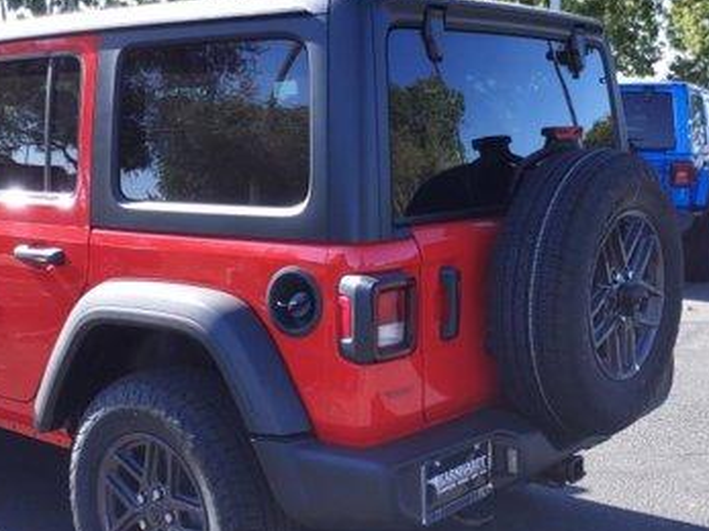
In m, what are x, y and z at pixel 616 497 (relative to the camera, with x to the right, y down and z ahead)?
(1.08, 0.96, 4.26)

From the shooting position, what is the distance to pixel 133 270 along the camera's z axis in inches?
118

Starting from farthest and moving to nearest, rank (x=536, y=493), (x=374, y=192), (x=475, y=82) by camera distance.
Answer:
(x=536, y=493) > (x=475, y=82) > (x=374, y=192)

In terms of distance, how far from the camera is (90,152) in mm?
3143

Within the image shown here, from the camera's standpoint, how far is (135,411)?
9.60 feet

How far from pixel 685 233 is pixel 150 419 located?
25.9 feet

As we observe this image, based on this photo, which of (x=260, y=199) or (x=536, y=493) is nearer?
(x=260, y=199)

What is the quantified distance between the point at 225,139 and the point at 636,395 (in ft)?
4.93

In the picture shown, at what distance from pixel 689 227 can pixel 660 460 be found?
5.24 m

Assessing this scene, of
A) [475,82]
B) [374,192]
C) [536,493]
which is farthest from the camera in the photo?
[536,493]

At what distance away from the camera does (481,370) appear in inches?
119

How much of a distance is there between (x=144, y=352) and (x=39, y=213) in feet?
1.91

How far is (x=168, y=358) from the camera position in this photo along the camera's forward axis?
125 inches

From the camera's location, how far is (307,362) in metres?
2.67

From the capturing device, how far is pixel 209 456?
9.14 feet

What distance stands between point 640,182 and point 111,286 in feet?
5.39

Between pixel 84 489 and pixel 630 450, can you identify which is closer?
pixel 84 489

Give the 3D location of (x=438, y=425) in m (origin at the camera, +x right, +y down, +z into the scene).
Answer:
(0.24, 0.46, 2.88)

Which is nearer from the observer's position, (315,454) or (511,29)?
(315,454)

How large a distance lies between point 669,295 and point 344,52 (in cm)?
151

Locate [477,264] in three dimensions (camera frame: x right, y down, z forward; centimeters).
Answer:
(35, 0, 296)

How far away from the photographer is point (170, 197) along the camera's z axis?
297 cm

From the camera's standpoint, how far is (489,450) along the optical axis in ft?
9.51
